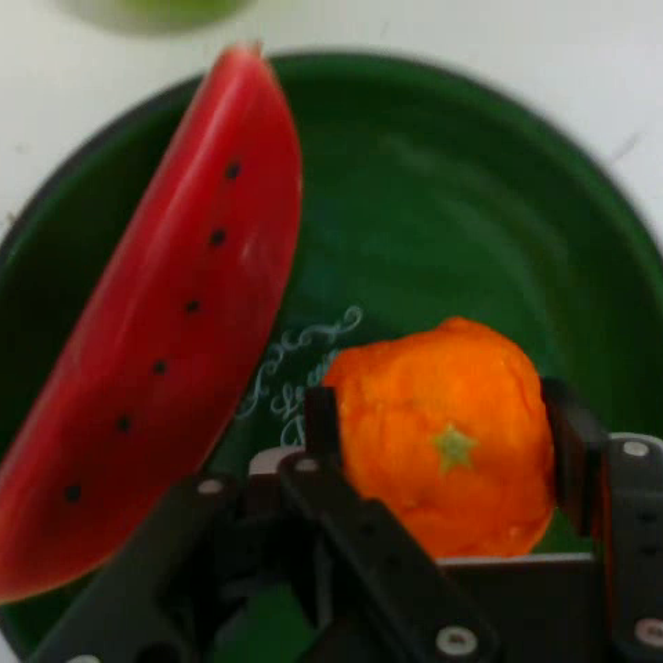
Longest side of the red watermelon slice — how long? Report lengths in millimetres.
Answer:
Measured end to end, the red watermelon slice is approximately 140 mm.
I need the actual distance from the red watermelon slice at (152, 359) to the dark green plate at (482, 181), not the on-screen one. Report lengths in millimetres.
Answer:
In the real scene, the red watermelon slice and the dark green plate are separated by 115 mm, point to point.
